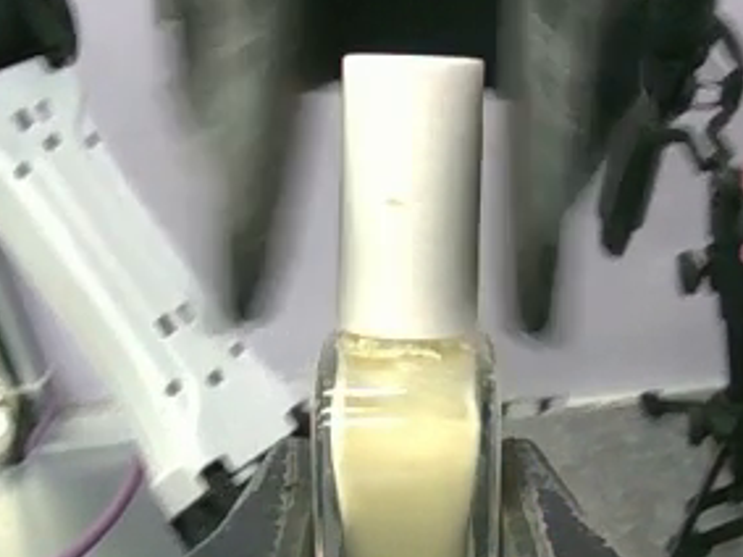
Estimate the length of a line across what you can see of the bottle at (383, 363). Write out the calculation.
Physical span ≈ 1.9 cm
Opposite edges: (321, 363), (492, 363)
Span in the image = 492 - 321 = 171 px
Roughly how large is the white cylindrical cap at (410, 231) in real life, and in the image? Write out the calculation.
Physical span ≈ 3.0 cm
Opposite edges: (409, 340), (413, 56)
Span in the image = √((413 - 409)² + (340 - 56)²) = 284 px
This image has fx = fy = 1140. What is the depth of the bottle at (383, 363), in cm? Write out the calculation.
Depth = focal length · physical span / span in the image = 1140 · 1.9 / 171 = 12.7 cm
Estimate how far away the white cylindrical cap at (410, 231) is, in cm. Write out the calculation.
Depth = focal length · physical span / span in the image = 1140 · 3.0 / 284 = 12.0 cm
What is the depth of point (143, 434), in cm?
47.2
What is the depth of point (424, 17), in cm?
18.2
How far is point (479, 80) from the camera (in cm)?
12.3
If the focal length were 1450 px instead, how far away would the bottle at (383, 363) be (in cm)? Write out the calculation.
Depth = focal length · physical span / span in the image = 1450 · 1.9 / 171 = 16.1 cm
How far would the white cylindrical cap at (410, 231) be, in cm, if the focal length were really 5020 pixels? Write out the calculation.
Depth = focal length · physical span / span in the image = 5020 · 3.0 / 284 = 53.0 cm
